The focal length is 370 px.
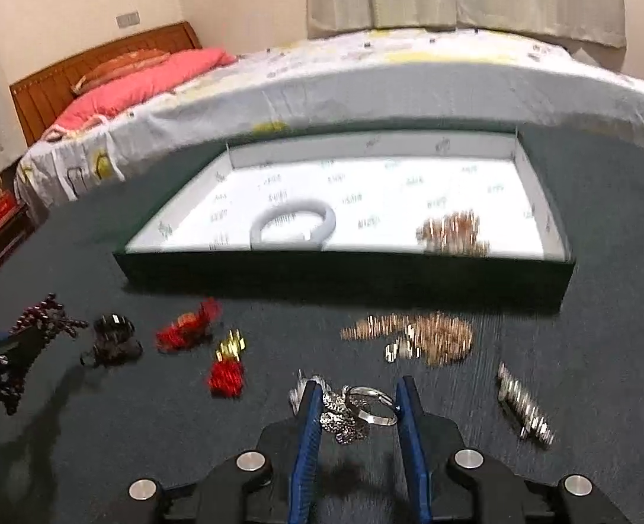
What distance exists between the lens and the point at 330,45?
124.7 cm

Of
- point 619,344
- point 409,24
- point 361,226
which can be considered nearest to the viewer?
point 619,344

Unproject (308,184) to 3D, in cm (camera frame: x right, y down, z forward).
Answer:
(-1.4, -7.5, 34.6)

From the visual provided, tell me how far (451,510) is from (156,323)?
0.749 feet

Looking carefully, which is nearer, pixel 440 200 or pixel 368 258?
pixel 368 258

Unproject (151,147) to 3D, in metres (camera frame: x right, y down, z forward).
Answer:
(-0.405, -0.277, 0.766)

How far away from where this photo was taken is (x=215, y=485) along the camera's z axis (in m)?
0.07

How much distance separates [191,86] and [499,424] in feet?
4.07

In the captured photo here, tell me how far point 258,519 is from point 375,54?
0.84m

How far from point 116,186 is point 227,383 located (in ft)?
1.65

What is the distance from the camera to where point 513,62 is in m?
0.47

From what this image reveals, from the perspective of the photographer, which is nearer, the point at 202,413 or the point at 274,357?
the point at 202,413

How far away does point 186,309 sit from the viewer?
23.9 cm

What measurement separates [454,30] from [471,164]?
1.65 m

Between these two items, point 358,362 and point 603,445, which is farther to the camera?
point 358,362

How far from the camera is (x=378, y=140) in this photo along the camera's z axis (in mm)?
356

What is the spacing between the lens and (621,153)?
1.127 feet

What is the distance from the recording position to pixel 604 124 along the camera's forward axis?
415mm

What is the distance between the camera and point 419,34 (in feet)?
4.38

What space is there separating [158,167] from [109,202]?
0.11 metres

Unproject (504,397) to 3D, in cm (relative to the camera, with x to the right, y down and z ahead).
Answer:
(8.0, 5.9, 13.8)

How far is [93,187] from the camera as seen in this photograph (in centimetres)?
89.9

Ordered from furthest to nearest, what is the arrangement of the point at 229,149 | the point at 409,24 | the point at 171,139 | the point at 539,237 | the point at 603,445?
1. the point at 409,24
2. the point at 171,139
3. the point at 229,149
4. the point at 539,237
5. the point at 603,445
